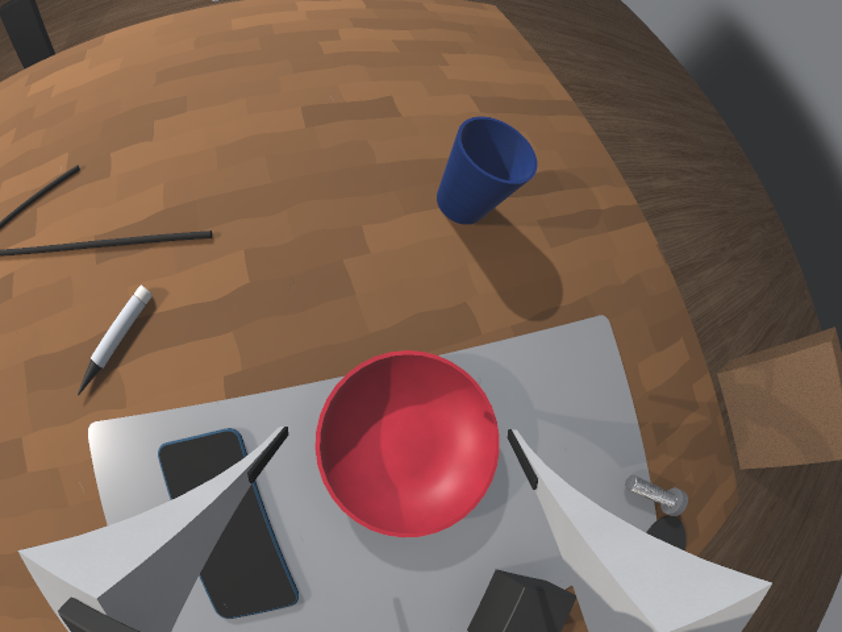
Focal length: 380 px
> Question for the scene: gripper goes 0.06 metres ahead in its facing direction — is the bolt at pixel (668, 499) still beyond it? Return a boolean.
true
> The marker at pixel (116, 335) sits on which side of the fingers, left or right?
Pretty sure it's left.
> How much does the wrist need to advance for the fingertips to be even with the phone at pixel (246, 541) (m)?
Something like 0.046 metres.
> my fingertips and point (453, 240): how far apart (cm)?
Estimated at 23.0 centimetres.
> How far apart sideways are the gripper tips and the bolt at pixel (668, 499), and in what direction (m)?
My estimate is 0.270 metres to the right.
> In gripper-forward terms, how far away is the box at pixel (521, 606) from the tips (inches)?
That'd be 1.5 inches.
